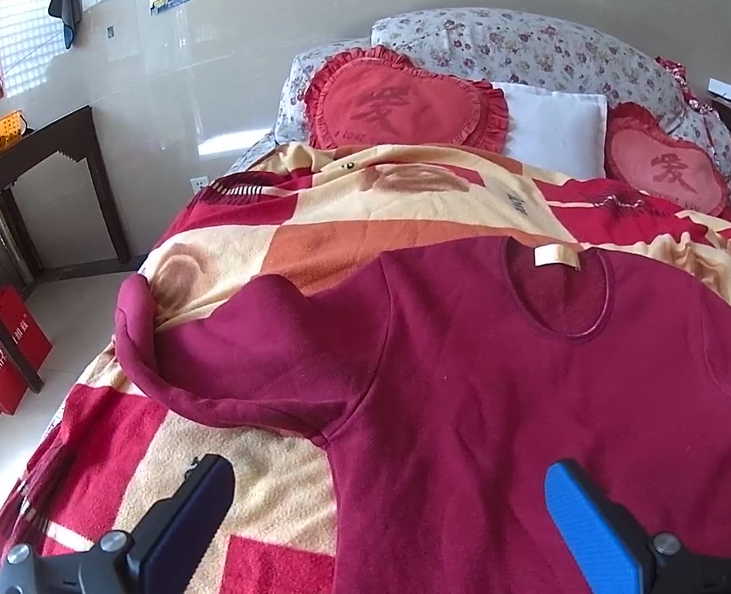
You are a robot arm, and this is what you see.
[INFO] the surface at 496,263 ↔ the surface at 102,115 distance: 166 centimeters.
[INFO] the surface at 206,492 range from camera: 9 centimeters.
[INFO] viewer distance to the surface at 422,320: 31 centimeters.
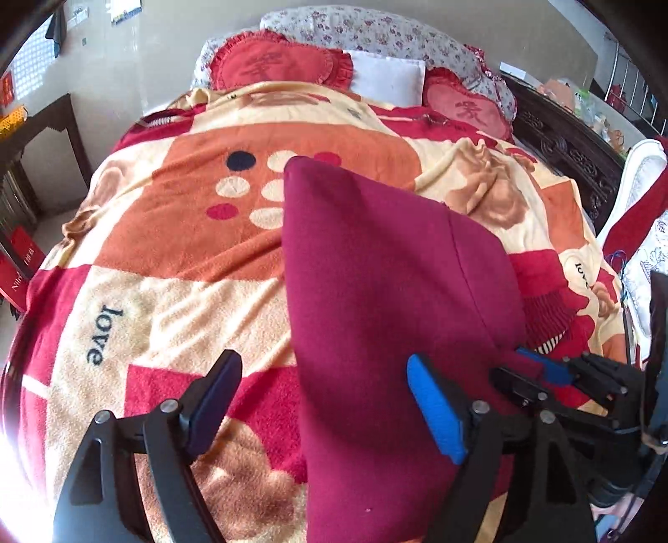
[INFO] the surface at 308,329 ↔ the surface at 393,151 distance: 26 centimeters.
[INFO] the surface at 430,132 range from camera: 35 centimeters.
[INFO] viewer distance to the surface at 308,329: 13 centimeters.
